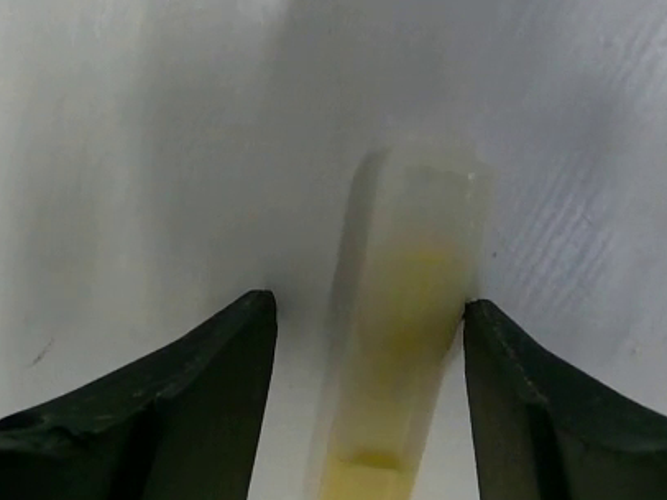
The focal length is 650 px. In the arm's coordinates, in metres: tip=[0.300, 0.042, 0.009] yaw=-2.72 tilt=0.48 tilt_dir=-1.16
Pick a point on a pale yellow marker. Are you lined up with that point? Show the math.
Pale yellow marker: at (416, 280)
Where the gripper would land: (366, 310)
Gap right in the picture ~ 0.011 m
Gap up in the picture ~ 0.008 m
Picture right, in the arm's axes = (cos(yaw), sin(yaw)) = (cos(-2.72), sin(-2.72)) = (-0.912, -0.409)
Picture up, in the arm's axes = (-sin(yaw), cos(yaw)) = (0.409, -0.912)
Move = gap right * picture right + gap up * picture up = 0.011 * (-0.912, -0.409) + 0.008 * (0.409, -0.912) = (-0.007, -0.012) m
Goal = tip + move = (0.300, 0.042) + (-0.007, -0.012) = (0.293, 0.030) m
Length of the move = sqrt((-0.007)**2 + (-0.012)**2) = 0.014 m
Lined up (within 0.02 m)? 0.014 < 0.02, so yes
